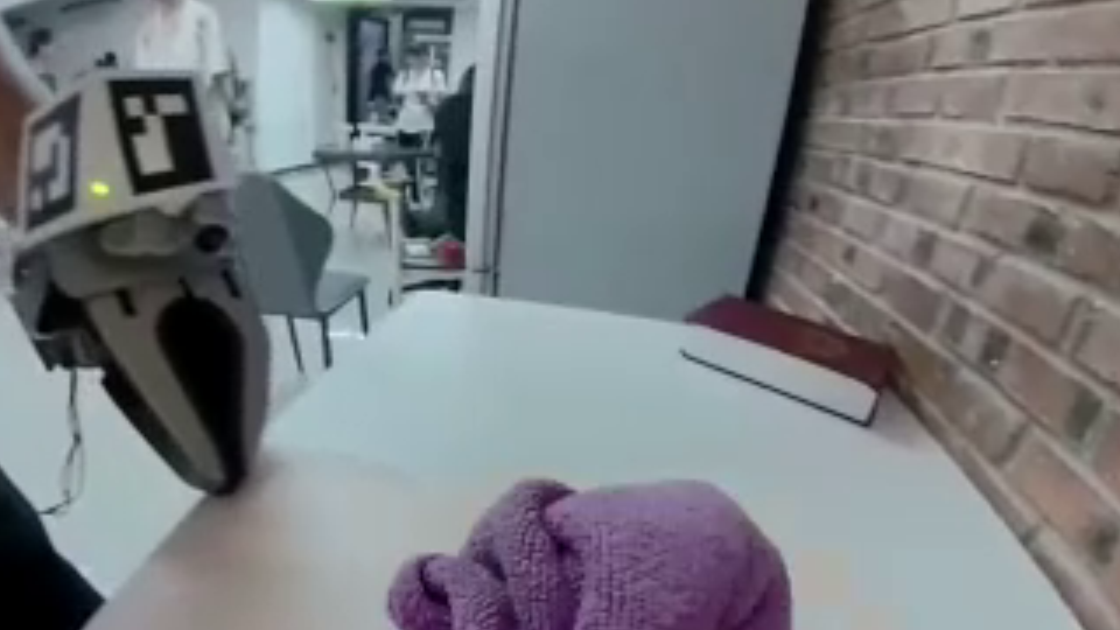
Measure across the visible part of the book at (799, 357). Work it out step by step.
Real size ~ 21.2 cm
Edge pixels: (692, 318), (879, 387)
Size in the image = sqrt((879 - 692)**2 + (387 - 318)**2) = 199 px
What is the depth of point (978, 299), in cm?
45.4
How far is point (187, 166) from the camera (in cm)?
20.3
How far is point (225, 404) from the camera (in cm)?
23.3
